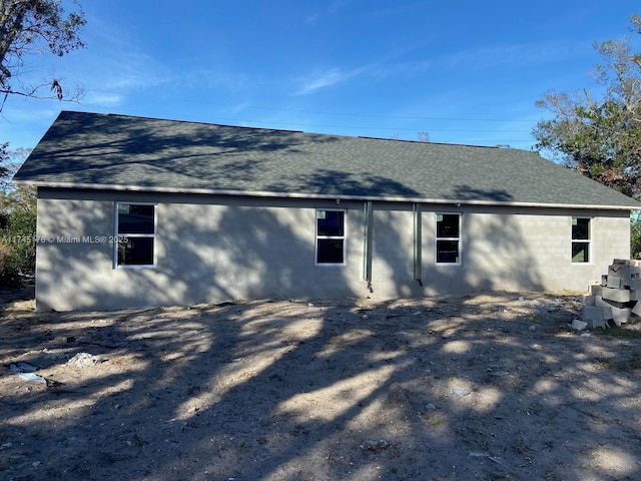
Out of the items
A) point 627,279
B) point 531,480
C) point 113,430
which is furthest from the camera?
point 627,279

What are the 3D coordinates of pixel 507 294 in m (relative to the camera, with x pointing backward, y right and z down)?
(-13.34, 5.44, 1.56)

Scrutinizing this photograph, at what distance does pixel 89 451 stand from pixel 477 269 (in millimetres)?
11750

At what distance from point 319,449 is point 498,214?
11.3m

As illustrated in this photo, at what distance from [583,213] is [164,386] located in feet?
45.4

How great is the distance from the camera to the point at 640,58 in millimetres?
25859

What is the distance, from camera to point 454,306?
1134 centimetres

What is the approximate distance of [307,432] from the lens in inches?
178

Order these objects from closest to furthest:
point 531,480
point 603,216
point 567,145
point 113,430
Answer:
point 531,480, point 113,430, point 603,216, point 567,145

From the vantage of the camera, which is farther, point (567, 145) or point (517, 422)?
point (567, 145)

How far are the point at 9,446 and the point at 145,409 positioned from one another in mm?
1269

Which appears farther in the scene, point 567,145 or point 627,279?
point 567,145

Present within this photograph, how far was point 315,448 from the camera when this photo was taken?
4.20 meters

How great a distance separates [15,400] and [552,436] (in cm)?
575

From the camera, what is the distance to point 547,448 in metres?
4.27

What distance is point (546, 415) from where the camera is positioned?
16.3ft

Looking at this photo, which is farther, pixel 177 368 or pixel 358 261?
pixel 358 261

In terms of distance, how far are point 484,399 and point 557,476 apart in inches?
60.5

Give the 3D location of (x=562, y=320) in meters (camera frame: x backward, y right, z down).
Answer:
(-9.55, 5.04, 1.66)

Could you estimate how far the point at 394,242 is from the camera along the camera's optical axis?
505 inches

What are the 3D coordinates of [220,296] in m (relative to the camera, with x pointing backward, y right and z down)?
(-11.59, -2.52, 1.41)

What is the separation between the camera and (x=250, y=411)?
5039mm

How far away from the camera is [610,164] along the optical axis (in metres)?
24.4
